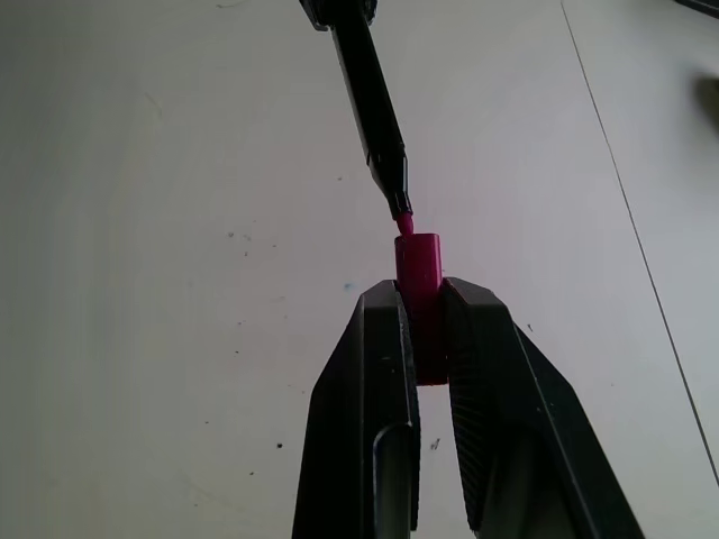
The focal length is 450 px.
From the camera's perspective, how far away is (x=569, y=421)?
0.203ft

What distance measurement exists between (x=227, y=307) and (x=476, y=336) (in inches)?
5.18

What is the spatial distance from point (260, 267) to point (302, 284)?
0.78 inches

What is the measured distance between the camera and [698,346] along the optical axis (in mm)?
278

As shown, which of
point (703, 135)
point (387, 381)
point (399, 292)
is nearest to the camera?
point (387, 381)

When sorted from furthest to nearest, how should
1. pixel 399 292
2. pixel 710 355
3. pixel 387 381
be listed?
pixel 710 355
pixel 399 292
pixel 387 381

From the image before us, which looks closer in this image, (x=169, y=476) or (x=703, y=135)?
(x=169, y=476)

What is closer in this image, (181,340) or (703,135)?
(181,340)

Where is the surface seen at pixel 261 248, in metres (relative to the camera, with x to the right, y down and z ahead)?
(-0.041, -0.009, 0.195)

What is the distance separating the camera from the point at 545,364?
0.07 meters

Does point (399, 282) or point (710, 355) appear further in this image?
point (710, 355)

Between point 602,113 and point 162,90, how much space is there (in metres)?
0.30

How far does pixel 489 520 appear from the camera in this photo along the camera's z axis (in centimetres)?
6.8

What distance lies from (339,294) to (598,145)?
23.4 centimetres

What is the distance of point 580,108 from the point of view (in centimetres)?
32.0

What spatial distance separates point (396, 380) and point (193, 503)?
12.8cm

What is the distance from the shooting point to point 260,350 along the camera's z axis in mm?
180

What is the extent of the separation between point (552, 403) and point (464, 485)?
0.02 meters

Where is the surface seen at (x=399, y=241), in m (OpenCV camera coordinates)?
(0.010, -0.006, 0.100)

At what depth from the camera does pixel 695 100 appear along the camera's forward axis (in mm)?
383

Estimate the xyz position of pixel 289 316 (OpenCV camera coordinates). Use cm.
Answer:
(-2.7, 2.0, 18.9)

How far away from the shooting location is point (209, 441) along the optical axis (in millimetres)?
162

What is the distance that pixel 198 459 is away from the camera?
15.9cm
